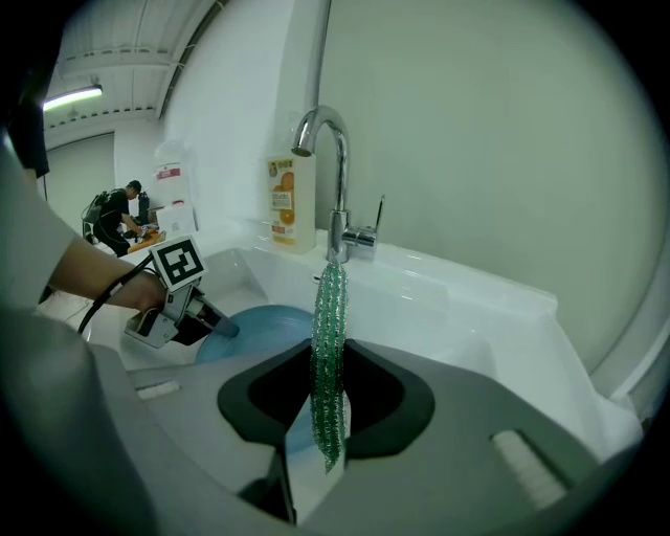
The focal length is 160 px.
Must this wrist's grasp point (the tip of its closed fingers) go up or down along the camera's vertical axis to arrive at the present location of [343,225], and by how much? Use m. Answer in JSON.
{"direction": "up", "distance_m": 0.123}

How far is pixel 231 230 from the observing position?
0.51 metres

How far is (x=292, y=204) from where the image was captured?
11.71 inches

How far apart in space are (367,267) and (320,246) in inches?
5.13

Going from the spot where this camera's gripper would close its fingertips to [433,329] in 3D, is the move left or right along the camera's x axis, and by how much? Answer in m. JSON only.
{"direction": "right", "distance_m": 0.167}

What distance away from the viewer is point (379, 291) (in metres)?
0.26

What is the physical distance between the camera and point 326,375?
0.281 ft

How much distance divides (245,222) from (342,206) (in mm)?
430

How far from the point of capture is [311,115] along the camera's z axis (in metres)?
0.14

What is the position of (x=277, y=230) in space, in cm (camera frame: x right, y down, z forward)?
(-12.6, -7.1, 34.1)

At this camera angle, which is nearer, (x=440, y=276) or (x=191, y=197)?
(x=440, y=276)

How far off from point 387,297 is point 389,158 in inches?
14.63

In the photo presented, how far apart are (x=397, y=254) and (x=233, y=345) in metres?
0.37

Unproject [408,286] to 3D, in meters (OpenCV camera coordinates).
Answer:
(0.132, 0.042, 0.264)

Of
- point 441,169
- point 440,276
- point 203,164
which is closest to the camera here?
point 440,276

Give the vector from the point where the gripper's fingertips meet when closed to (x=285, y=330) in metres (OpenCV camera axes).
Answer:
(-0.088, 0.079, 0.181)

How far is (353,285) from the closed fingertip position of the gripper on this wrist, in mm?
177

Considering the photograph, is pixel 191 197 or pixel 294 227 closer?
pixel 294 227

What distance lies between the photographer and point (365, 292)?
0.884 feet

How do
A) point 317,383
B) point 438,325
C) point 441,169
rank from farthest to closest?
1. point 441,169
2. point 438,325
3. point 317,383

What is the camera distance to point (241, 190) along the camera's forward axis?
0.52 m

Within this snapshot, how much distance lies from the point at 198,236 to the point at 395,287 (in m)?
0.62

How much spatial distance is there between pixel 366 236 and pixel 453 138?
34.8 centimetres

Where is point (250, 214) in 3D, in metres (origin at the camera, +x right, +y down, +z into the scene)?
(-0.304, -0.177, 0.527)

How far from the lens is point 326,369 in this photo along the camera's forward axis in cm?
8.7

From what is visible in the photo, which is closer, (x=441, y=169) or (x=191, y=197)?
(x=441, y=169)

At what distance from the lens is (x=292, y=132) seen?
40.6 centimetres
